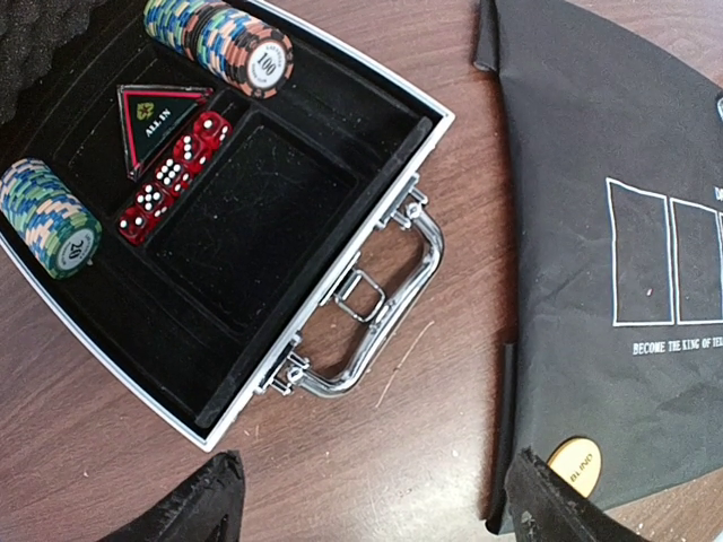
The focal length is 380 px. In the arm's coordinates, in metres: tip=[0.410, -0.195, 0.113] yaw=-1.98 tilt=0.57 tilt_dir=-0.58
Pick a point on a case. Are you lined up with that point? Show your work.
Case: pixel (194, 315)
Spot straight below the gripper: (357, 404)
Error right in the image ≈ -0.085 m
Error up in the image ≈ 0.045 m
Image right, in the arm's axes = (cos(yaw), sin(yaw)) = (cos(-1.98), sin(-1.98)) = (-0.398, -0.917)
Image up, in the arm's axes = (-sin(yaw), cos(yaw)) = (0.917, -0.398)
Move = error right · image right + error up · image up = -0.085 · (-0.398, -0.917) + 0.045 · (0.917, -0.398) = (0.075, 0.060) m
Goal = tip + move = (0.410, -0.195) + (0.075, 0.060) = (0.485, -0.135) m
Distance to move = √(0.075² + 0.060²) = 0.096 m
Lined up (within 0.02 m)? 0.096 ≥ 0.02, so no
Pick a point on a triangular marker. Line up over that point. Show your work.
Triangular marker: pixel (154, 112)
Spot straight below the gripper: (357, 404)
Error right in the image ≈ -0.122 m
Error up in the image ≈ 0.161 m
Image right, in the arm's axes = (cos(yaw), sin(yaw)) = (cos(-1.98), sin(-1.98)) = (-0.398, -0.917)
Image up, in the arm's axes = (-sin(yaw), cos(yaw)) = (0.917, -0.398)
Move = error right · image right + error up · image up = -0.122 · (-0.398, -0.917) + 0.161 · (0.917, -0.398) = (0.196, 0.048) m
Goal = tip + move = (0.410, -0.195) + (0.196, 0.048) = (0.606, -0.147) m
Distance to move = √(0.196² + 0.048²) = 0.202 m
Already lined up (within 0.02 m)? 0.202 ≥ 0.02, so no
